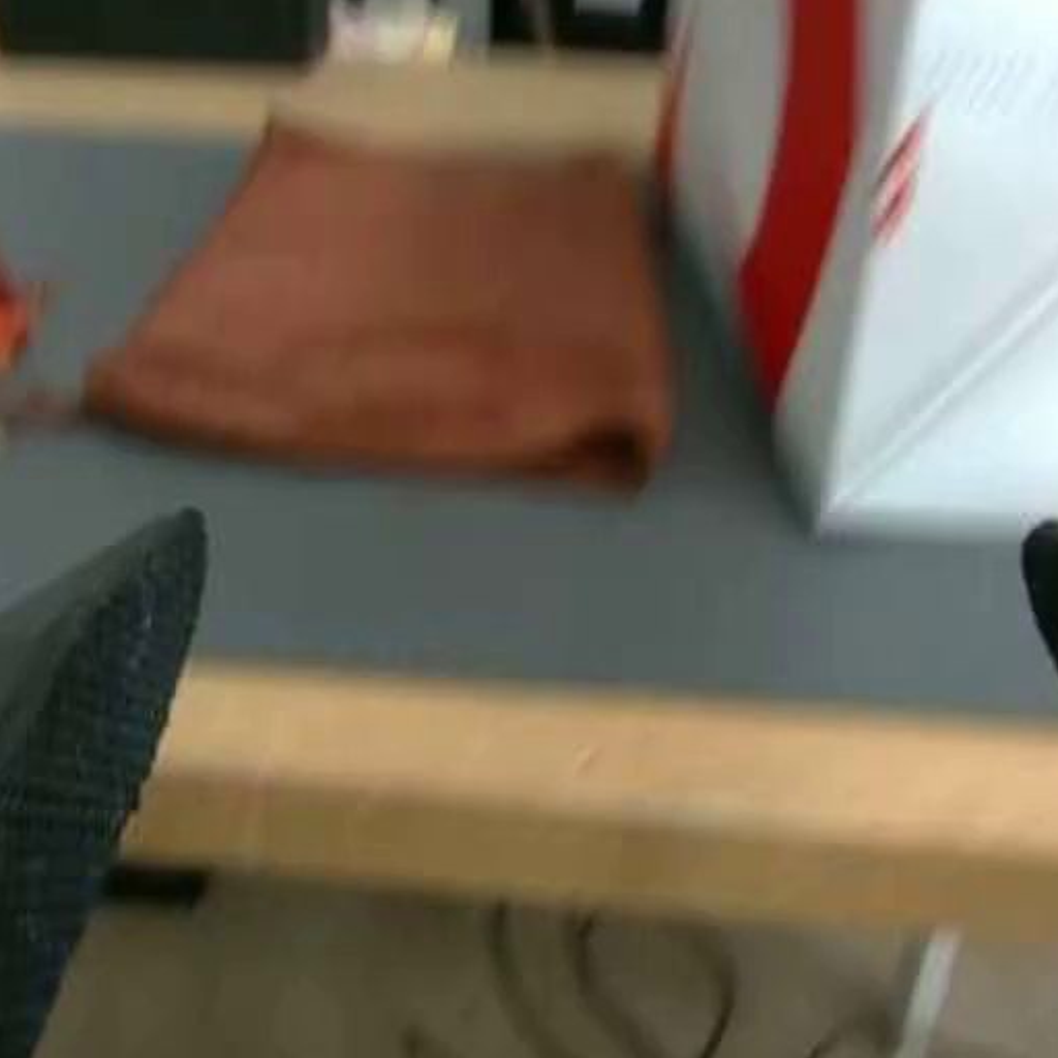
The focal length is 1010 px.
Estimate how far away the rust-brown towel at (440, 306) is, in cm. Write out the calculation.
True size ≈ 20.4 cm
Edges: (168, 281), (664, 328)
Size in pixels = √((664 − 168)² + (328 − 281)²) = 498 px
Distance = focal length × true size / size in pixels = 1010 × 20.4 / 498 = 41.4 cm
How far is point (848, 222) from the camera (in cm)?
28.2
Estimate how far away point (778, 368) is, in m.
0.331
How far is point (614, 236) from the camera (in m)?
0.462
